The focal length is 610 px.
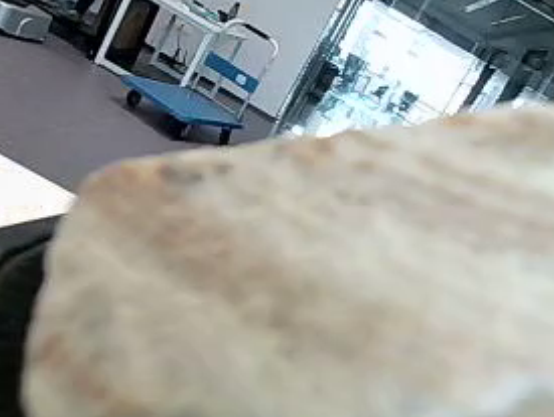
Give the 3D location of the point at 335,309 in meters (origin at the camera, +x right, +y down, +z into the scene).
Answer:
(0.006, 0.010, 0.062)

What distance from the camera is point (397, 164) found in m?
0.065

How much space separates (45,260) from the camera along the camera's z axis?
0.070 metres

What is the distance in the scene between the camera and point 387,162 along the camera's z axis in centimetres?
6.6

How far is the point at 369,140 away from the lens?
2.65 inches

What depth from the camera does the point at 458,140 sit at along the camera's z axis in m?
0.067

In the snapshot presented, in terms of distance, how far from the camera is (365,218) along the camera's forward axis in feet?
0.207

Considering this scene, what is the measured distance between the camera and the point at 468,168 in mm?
65

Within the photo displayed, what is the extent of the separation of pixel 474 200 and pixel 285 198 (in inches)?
0.79

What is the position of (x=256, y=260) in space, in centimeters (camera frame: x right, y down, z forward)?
(-0.2, 0.6, 6.5)

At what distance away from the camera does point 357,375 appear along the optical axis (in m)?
0.062

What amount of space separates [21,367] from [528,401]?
0.170 feet

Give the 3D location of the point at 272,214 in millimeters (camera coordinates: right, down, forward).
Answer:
(0, 1, 66)

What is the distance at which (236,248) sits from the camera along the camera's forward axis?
66 millimetres
